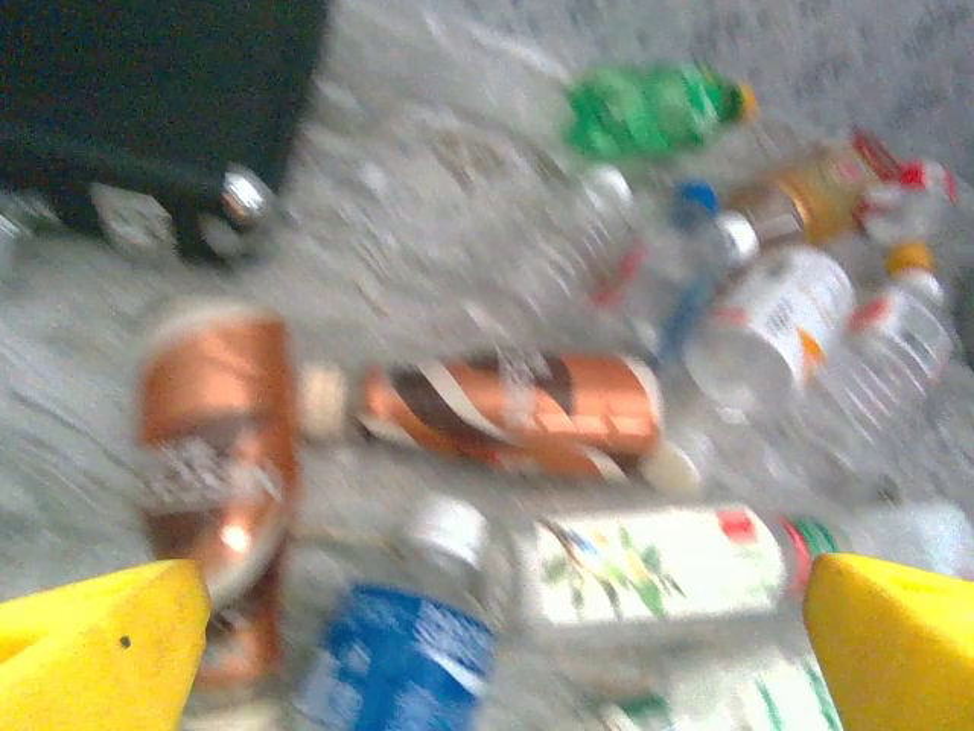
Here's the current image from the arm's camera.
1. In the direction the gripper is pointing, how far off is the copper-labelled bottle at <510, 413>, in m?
It's 0.158 m.
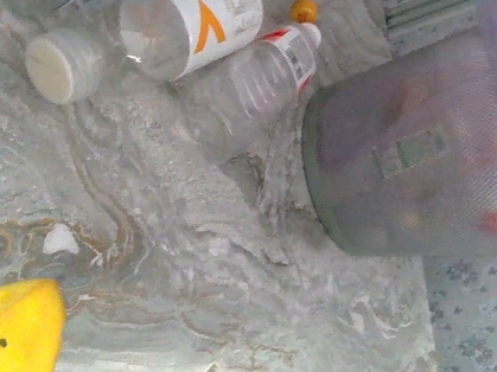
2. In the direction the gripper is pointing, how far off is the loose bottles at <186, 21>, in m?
It's 0.233 m.
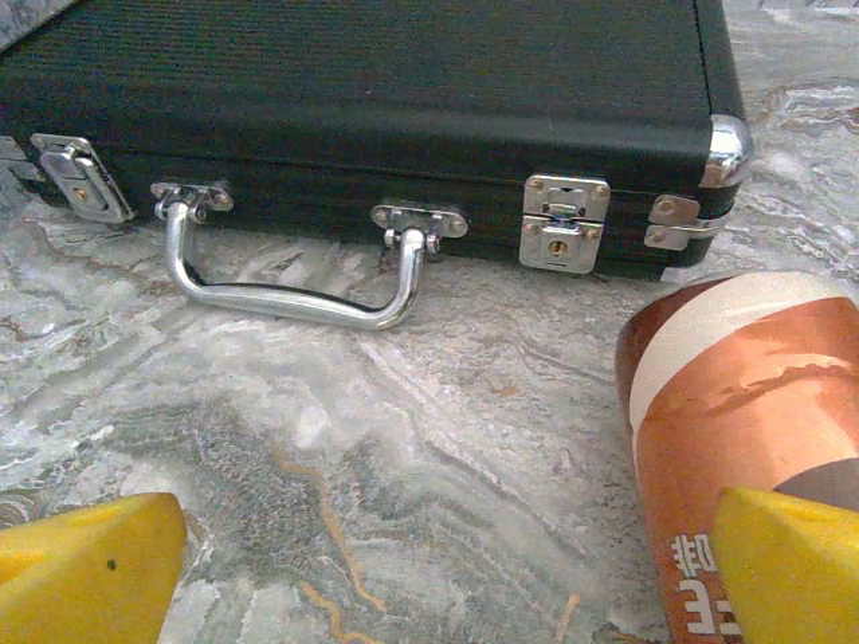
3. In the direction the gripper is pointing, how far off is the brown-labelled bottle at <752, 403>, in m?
It's 0.018 m.
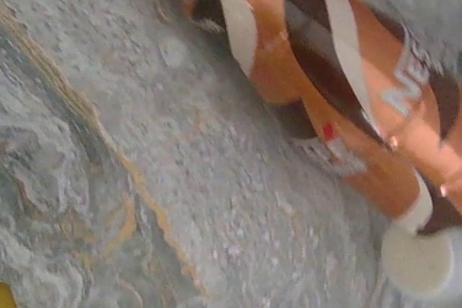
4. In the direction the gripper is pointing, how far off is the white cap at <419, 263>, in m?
It's 0.096 m.
